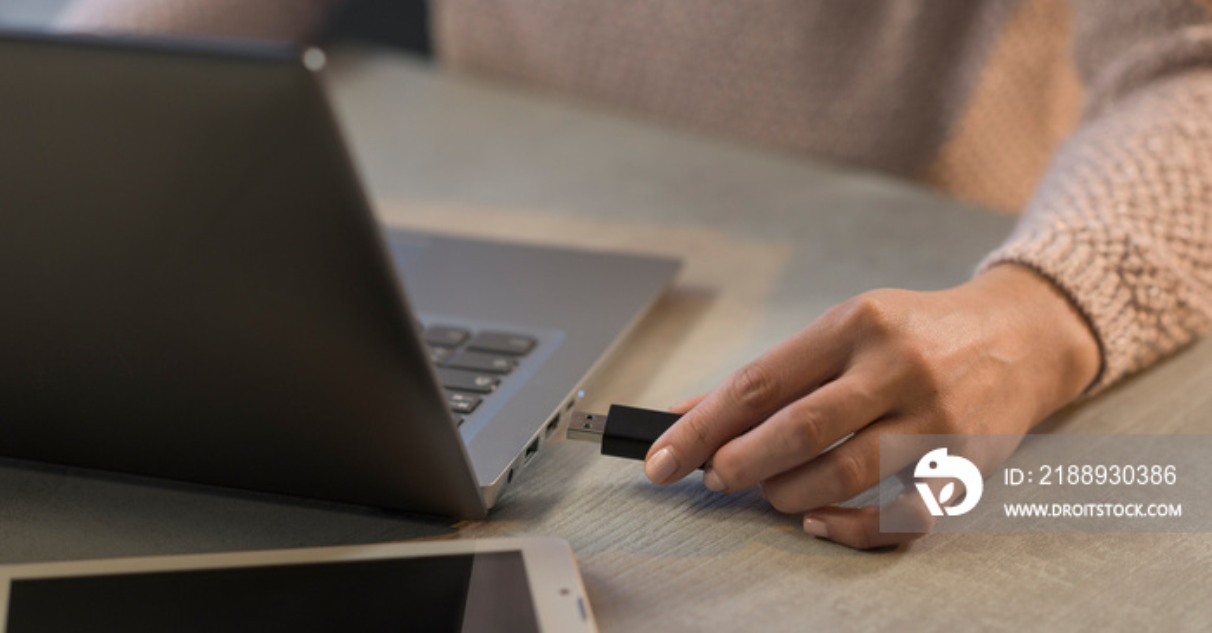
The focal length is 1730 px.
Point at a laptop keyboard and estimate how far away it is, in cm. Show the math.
Position in the image: (473, 362)
Opposite edges: (438, 374), (535, 341)
Size in the image = sqrt((535 - 438)^2 + (374 - 341)^2) = 102 px
Real size ≈ 4.1 cm
Distance = focal length * real size / size in the image = 1730 * 4.1 / 102 = 69.5 cm
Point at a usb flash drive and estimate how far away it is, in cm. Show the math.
Position in the image: (622, 429)
Opposite edges: (568, 431), (681, 415)
Size in the image = sqrt((681 - 568)^2 + (431 - 415)^2) = 114 px
Real size ≈ 4.1 cm
Distance = focal length * real size / size in the image = 1730 * 4.1 / 114 = 62.2 cm
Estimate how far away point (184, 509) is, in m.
0.621
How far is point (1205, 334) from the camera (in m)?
0.767
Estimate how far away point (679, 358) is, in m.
0.747
